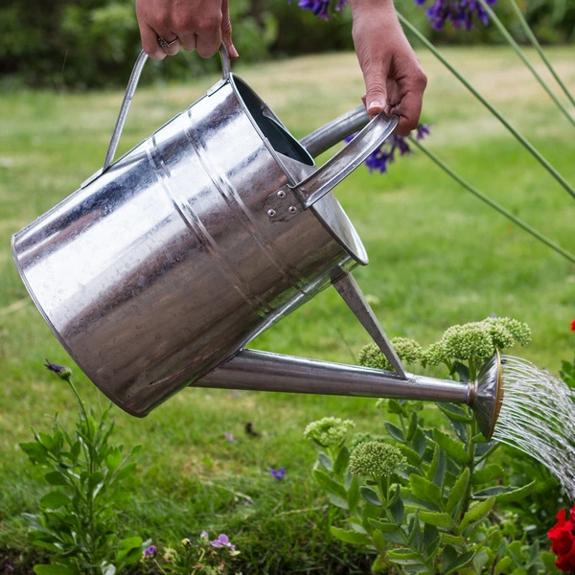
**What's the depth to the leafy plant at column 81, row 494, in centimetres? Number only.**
141.6

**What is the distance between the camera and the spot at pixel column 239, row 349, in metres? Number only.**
1.284

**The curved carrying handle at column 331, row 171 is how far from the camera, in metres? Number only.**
1.182

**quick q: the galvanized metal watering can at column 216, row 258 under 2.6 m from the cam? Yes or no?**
yes

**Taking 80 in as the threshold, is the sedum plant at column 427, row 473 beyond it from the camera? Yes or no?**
no

